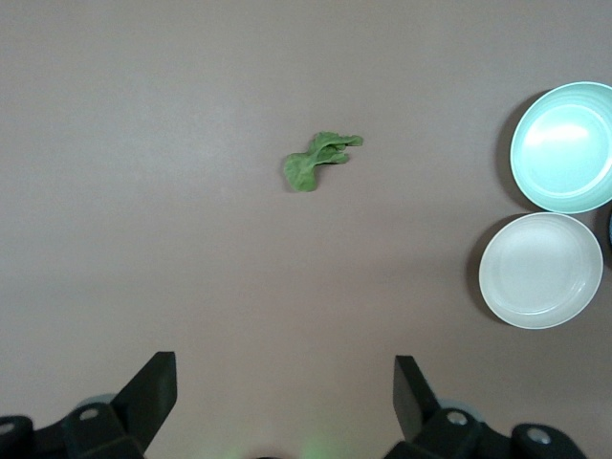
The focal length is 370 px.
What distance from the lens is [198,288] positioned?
2.125ft

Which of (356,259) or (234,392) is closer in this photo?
(356,259)

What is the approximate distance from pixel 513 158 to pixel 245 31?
462mm

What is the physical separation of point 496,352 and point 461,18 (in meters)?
0.56

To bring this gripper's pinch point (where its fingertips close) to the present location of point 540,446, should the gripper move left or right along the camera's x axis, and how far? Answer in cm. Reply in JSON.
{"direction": "right", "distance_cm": 6.9}

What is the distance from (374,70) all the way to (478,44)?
164mm

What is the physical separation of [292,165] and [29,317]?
1.813 feet

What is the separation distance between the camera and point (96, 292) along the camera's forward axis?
654 millimetres

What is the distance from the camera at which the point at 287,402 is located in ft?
2.23

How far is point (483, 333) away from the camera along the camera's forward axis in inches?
25.41

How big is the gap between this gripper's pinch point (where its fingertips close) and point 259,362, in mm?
538

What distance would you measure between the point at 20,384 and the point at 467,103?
93.6cm

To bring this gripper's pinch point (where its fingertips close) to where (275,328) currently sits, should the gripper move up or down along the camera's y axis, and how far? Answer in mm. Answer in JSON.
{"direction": "down", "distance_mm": 106}

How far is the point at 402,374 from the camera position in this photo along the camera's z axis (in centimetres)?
13.5

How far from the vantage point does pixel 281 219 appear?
0.62 metres

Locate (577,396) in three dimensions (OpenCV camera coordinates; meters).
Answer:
(0.481, 0.292, 0.660)

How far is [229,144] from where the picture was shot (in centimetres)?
60.5

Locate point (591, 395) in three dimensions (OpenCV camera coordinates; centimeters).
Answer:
(50.6, 29.0, 65.9)

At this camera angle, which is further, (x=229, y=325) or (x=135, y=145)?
(x=229, y=325)

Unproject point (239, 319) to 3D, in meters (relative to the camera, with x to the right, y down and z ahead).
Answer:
(-0.123, 0.153, 0.655)

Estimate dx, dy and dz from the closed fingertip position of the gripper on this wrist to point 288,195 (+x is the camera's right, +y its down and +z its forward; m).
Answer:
(-0.024, -0.125, 0.452)

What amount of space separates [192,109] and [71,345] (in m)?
0.48

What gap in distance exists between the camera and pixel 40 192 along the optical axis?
0.63 metres

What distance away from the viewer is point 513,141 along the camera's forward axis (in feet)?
1.86

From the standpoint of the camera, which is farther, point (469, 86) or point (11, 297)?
point (11, 297)
